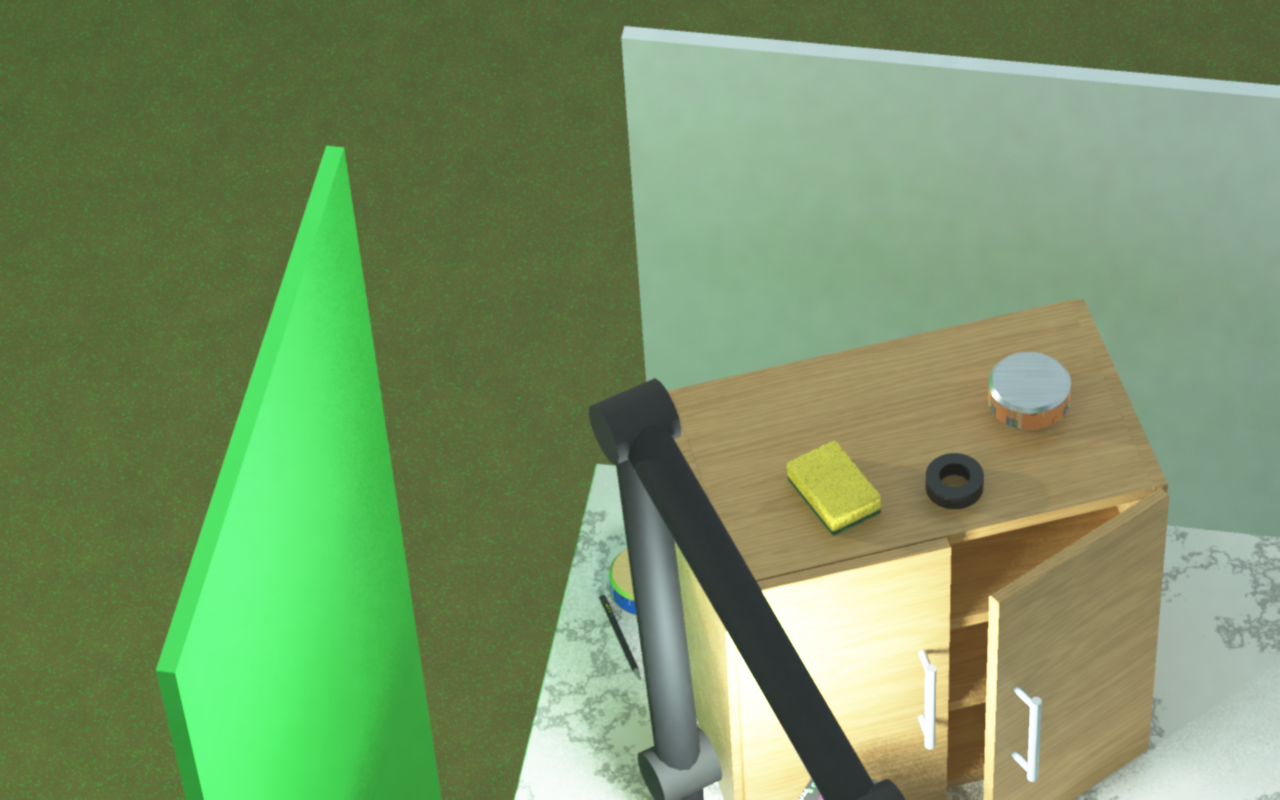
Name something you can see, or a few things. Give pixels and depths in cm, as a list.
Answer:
- can (1029, 391): 407.0 cm

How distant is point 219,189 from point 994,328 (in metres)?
2.263

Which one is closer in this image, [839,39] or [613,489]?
[613,489]

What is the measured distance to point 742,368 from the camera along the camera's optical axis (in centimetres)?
499.0

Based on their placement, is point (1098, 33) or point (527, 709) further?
point (1098, 33)

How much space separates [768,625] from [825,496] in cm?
33.3

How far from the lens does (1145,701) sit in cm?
427.1

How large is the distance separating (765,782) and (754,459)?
37.2 cm

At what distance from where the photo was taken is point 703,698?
4311mm

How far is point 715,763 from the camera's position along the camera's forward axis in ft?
13.615

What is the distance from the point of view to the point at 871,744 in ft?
13.798

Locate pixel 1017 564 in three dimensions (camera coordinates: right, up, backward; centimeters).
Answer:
(39.7, -17.3, -414.8)

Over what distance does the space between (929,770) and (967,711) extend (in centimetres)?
13.3

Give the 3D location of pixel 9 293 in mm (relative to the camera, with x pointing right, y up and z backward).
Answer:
(-968, 164, -6049)

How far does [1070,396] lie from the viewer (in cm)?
410.9

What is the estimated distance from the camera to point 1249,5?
633.2 centimetres

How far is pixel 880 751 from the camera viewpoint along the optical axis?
13.843 feet

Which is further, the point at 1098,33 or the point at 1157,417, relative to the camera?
the point at 1098,33
